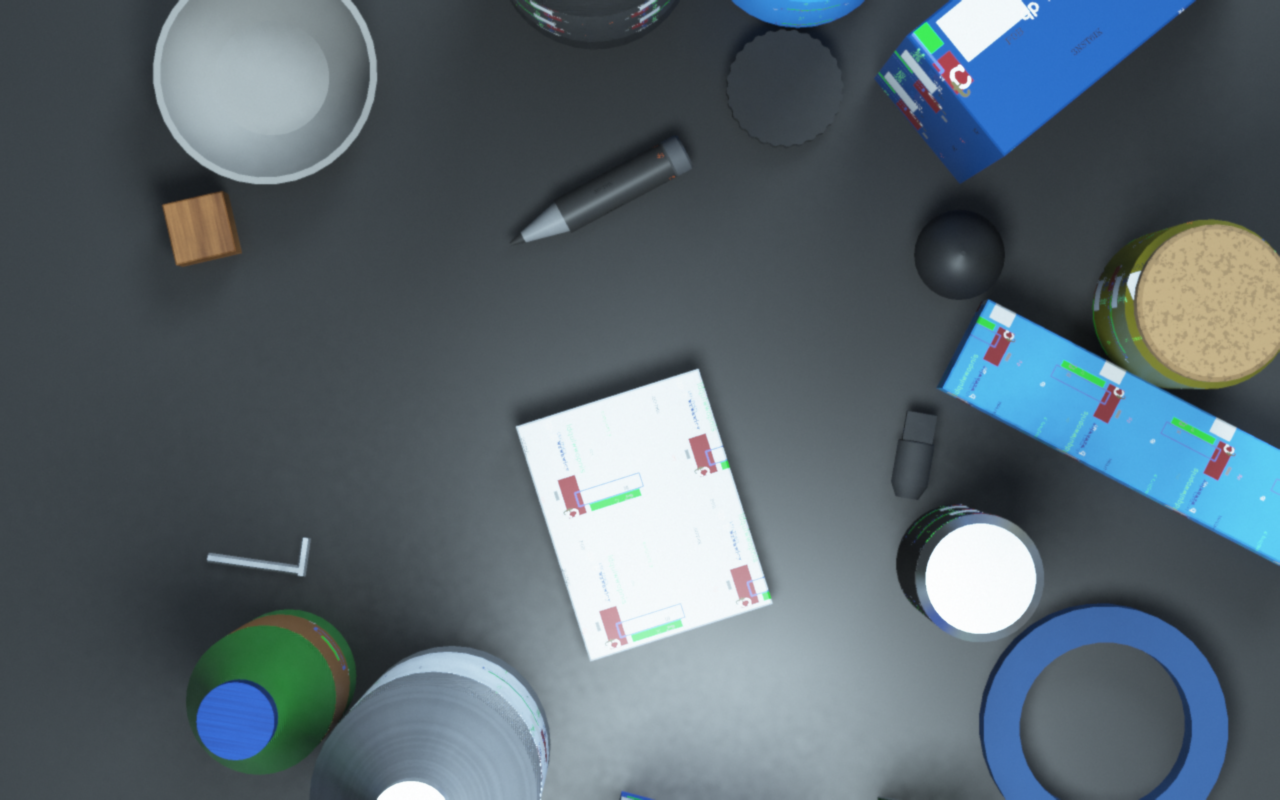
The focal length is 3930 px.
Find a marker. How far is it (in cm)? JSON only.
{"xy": [610, 191], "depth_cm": 173.3}
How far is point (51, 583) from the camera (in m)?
1.751
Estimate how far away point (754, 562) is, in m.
1.728
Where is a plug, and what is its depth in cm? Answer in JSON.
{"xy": [914, 456], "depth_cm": 173.5}
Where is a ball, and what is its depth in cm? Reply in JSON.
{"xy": [959, 254], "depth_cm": 171.0}
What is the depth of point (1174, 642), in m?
1.727
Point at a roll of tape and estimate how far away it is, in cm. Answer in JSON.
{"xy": [1104, 628], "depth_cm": 172.7}
